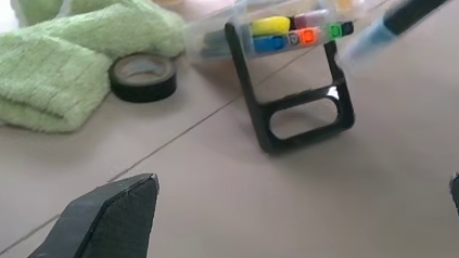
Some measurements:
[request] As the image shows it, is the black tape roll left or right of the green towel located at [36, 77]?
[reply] right
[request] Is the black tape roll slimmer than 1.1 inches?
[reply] no
